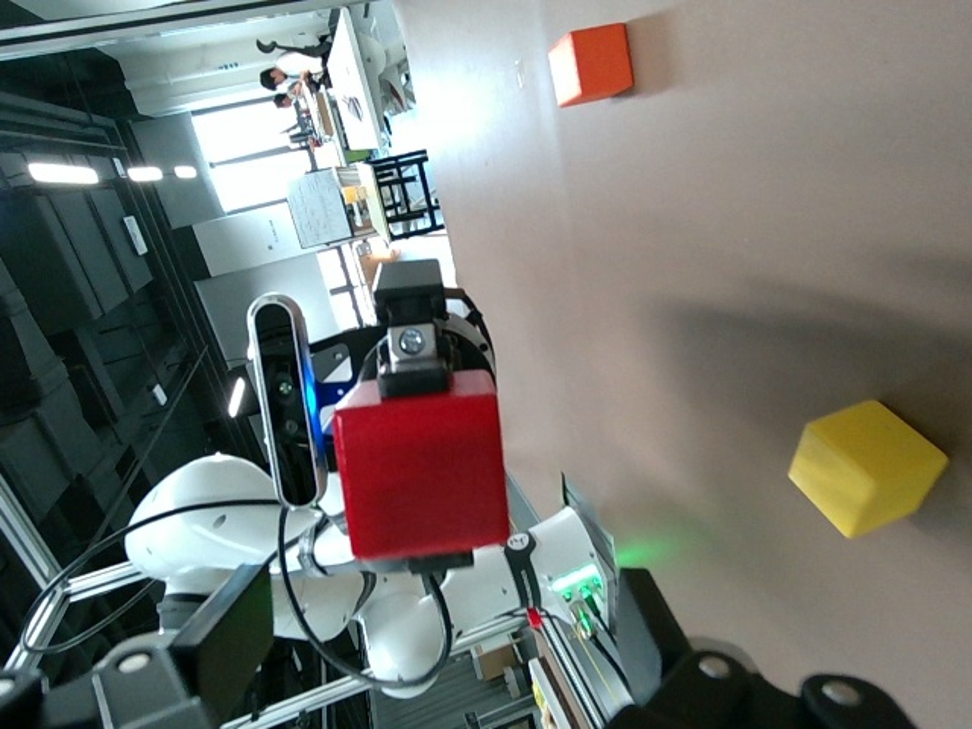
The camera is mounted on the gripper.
**Question:** Would moving the yellow cube at (866, 467) a bit to the right, as the camera sees it, bring it sideways closer to the red block at (421, 470)?
**Answer:** no

**Question:** Would turning the camera to the right make the yellow cube at (866, 467) drift toward the edge of the frame?
**Answer:** no

